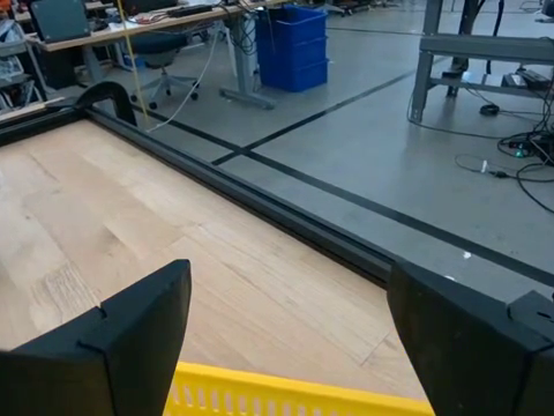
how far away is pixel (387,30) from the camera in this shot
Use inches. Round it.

197 in

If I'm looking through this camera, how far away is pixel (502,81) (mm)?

2563 mm

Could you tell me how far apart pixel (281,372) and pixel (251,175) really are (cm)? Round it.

204 cm

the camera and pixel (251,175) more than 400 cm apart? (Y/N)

N

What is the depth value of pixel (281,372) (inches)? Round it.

9 in

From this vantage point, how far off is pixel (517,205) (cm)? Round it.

184 cm

